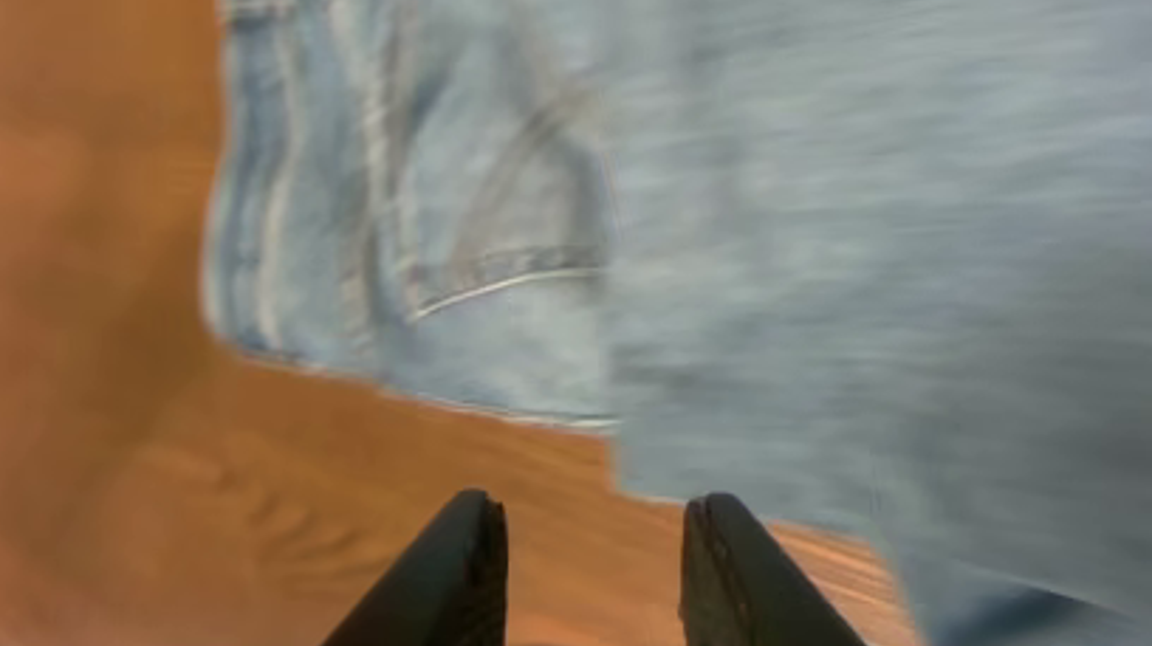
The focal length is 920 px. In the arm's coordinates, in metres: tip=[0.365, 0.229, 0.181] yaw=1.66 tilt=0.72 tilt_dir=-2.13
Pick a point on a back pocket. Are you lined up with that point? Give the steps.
Back pocket: at (495, 114)
Going straight down, the gripper lands at: (991, 322)
Gap right in the picture ≈ -0.179 m
Gap up in the picture ≈ 0.064 m
Picture right, in the arm's axes = (cos(yaw), sin(yaw)) = (cos(1.66), sin(1.66)) = (-0.089, 0.996)
Picture up, in the arm's axes = (-sin(yaw), cos(yaw)) = (-0.996, -0.089)
Move = gap right · picture right + gap up · picture up = -0.179 · (-0.089, 0.996) + 0.064 · (-0.996, -0.089) = (-0.048, -0.184) m
Target = tip + move = (0.365, 0.229) + (-0.048, -0.184) = (0.317, 0.045) m
Length of the move = √((-0.048)² + (-0.184)²) = 0.190 m
Lined up (within 0.02 m)? 0.190 ≥ 0.02, so no
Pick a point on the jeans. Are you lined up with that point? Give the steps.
Jeans: at (865, 125)
Going straight down, the gripper lands at: (991, 322)
Gap right in the picture ≈ -0.036 m
Gap up in the picture ≈ 0.054 m
Picture right, in the arm's axes = (cos(yaw), sin(yaw)) = (cos(1.66), sin(1.66)) = (-0.089, 0.996)
Picture up, in the arm's axes = (-sin(yaw), cos(yaw)) = (-0.996, -0.089)
Move = gap right · picture right + gap up · picture up = -0.036 · (-0.089, 0.996) + 0.054 · (-0.996, -0.089) = (-0.051, -0.041) m
Target = tip + move = (0.365, 0.229) + (-0.051, -0.041) = (0.314, 0.188) m
Length of the move = √((-0.051)² + (-0.041)²) = 0.065 m
Lined up (within 0.02 m)? 0.065 ≥ 0.02, so no
